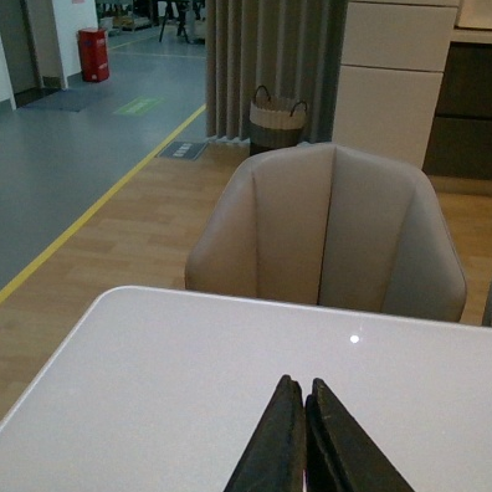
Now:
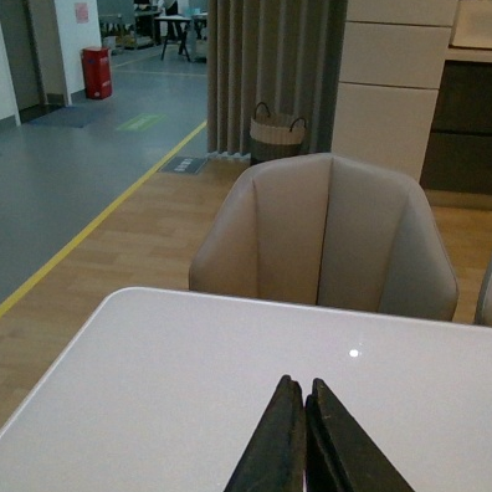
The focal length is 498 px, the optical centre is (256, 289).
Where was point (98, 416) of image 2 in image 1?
[88, 427]
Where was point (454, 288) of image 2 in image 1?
[462, 286]
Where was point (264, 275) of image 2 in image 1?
[263, 271]
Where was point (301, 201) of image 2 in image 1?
[302, 194]
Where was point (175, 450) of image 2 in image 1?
[169, 464]
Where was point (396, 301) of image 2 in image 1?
[401, 298]
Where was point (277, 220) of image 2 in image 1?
[277, 214]
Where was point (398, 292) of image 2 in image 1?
[403, 289]
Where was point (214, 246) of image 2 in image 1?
[211, 241]
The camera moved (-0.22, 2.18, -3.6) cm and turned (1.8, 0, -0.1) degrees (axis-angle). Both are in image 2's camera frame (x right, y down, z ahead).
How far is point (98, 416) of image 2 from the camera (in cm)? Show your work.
Same point in image 1: (88, 427)
Lens distortion: small
Without the rotation = (88, 427) rotated by (-1.8, 0, 0.1) degrees = (86, 444)
Shift in y = 444 - 416 = 28 px
Pixels from centre = 444 - 289 = 155 px
Depth = (focal length · move down - pixels from centre · move ahead) / shift = (498 · 2.18 - 155 · (-3.6)) / 28 = (1085.64 - (-558)) / 28 = 1643.64 / 28 = 58.7 cm
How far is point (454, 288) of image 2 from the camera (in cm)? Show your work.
Same point in image 1: (462, 286)
Lens distortion: small
Without the rotation = (462, 286) rotated by (-1.8, 0, 0.1) degrees = (462, 302)
Shift in y = 302 - 288 = 14 px
Pixels from centre = 302 - 289 = 13 px
Depth = (focal length · move down - pixels from centre · move ahead) / shift = (498 · 2.18 - 13 · (-3.6)) / 14 = (1085.64 - (-46.8)) / 14 = 1132.44 / 14 = 80.9 cm
